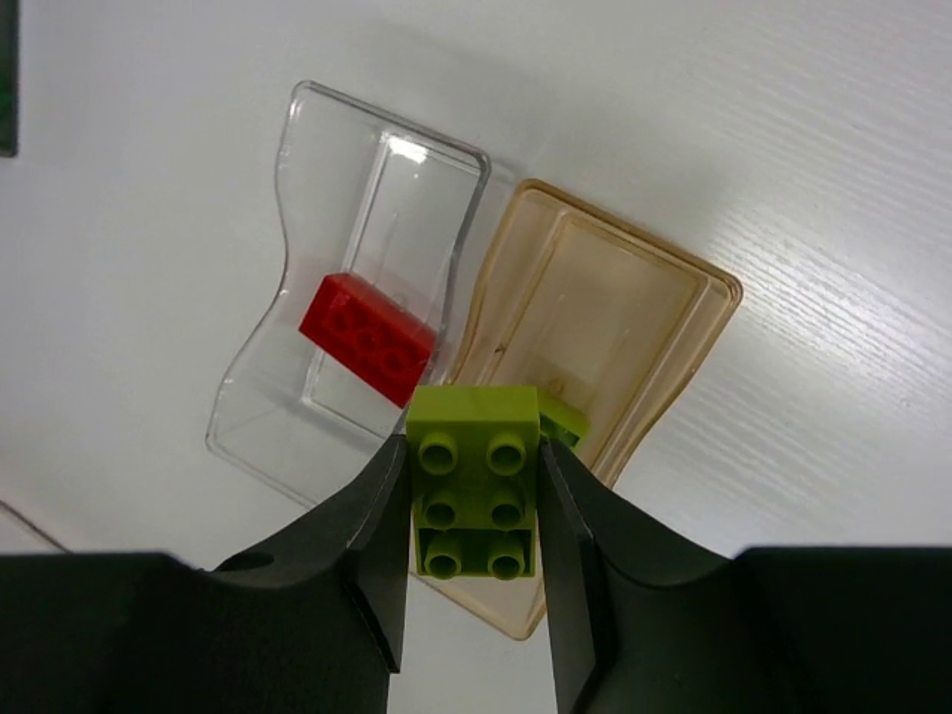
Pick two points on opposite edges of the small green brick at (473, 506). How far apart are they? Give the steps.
Actual span ≈ 4.9 cm
Opposite edges: (473, 387), (473, 576)
Span in pixels = 576 − 387 = 189 px
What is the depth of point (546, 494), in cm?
12.8
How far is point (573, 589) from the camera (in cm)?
9.2
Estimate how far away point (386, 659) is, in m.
0.098
